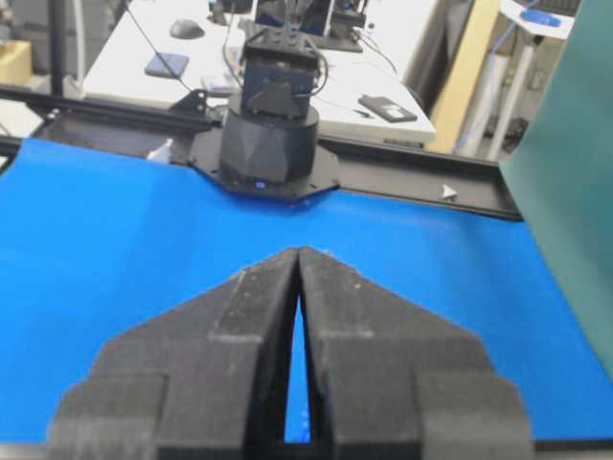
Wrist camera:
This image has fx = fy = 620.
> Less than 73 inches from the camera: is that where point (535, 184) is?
Yes
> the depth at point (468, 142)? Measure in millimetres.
2581 millimetres
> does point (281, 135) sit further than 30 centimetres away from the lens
Yes
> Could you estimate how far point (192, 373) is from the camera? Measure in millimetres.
77 millimetres
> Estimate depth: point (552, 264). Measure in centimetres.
72.9 centimetres
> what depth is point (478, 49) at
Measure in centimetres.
220.3 centimetres
